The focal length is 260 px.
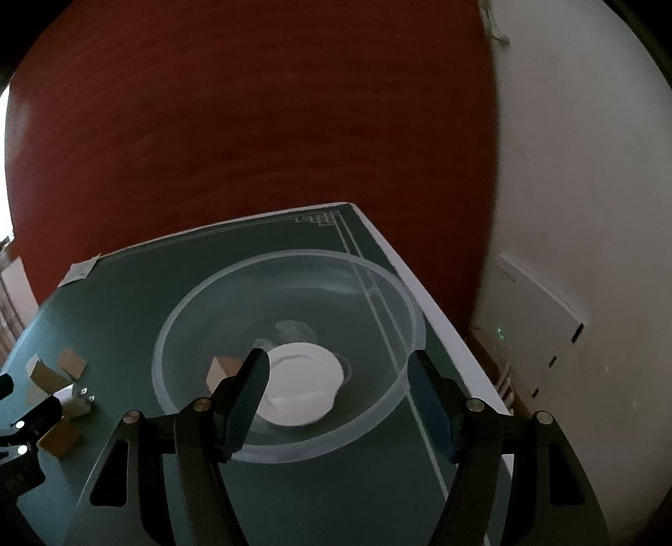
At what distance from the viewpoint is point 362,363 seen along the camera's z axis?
19.1 centimetres

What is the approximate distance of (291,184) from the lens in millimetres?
520

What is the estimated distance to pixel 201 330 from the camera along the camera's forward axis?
21.3cm

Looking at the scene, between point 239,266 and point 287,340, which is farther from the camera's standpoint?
point 239,266

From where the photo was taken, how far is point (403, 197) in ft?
1.914

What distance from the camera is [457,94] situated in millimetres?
465

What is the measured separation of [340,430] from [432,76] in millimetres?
695

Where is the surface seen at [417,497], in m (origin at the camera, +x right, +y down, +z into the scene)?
(0.046, 0.120, 0.105)

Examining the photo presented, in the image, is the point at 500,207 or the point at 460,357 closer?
the point at 460,357

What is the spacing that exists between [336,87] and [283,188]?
0.256 m

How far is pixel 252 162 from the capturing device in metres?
0.480

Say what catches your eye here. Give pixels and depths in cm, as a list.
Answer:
- white disc (300, 384): 15.2 cm
- tan block (218, 371): 16.7 cm

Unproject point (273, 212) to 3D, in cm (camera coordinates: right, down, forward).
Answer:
(-12.8, -14.9, 50.5)

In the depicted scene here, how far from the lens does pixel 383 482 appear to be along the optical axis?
11.6 centimetres

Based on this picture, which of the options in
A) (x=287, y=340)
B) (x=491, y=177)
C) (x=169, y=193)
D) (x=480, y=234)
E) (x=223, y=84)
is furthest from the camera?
(x=480, y=234)

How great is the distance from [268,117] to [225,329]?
1.452 ft

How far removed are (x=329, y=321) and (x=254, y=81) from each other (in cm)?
50.6

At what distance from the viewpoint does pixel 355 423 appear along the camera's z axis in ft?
0.385
